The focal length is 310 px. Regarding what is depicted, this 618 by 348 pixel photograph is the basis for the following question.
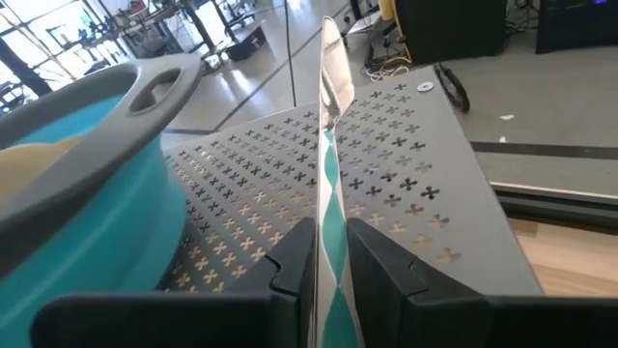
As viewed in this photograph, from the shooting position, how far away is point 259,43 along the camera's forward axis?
4.13m

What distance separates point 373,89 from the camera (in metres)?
0.21

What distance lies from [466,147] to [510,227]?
45 millimetres

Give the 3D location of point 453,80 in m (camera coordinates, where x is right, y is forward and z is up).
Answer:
(0.720, 1.531, 0.467)

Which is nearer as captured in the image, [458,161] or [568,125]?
[458,161]

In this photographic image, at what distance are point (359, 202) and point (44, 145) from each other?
0.15m

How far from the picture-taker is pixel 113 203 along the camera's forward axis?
109 millimetres

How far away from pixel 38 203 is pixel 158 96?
50 millimetres

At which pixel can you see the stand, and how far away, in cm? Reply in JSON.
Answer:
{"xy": [387, 174], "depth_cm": 14.6}

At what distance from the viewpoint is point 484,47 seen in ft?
6.34

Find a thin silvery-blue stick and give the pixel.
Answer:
(324,115)

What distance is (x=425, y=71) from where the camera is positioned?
7.88 inches

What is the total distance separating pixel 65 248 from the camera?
0.09 meters

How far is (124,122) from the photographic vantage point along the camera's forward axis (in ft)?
0.30

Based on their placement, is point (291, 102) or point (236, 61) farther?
point (236, 61)

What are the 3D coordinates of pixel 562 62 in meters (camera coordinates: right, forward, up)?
(1.375, 1.668, 0.610)

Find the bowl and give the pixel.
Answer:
(78, 193)

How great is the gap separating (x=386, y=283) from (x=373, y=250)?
12 millimetres

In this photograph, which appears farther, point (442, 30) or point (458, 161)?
point (442, 30)

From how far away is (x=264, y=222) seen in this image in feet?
0.51
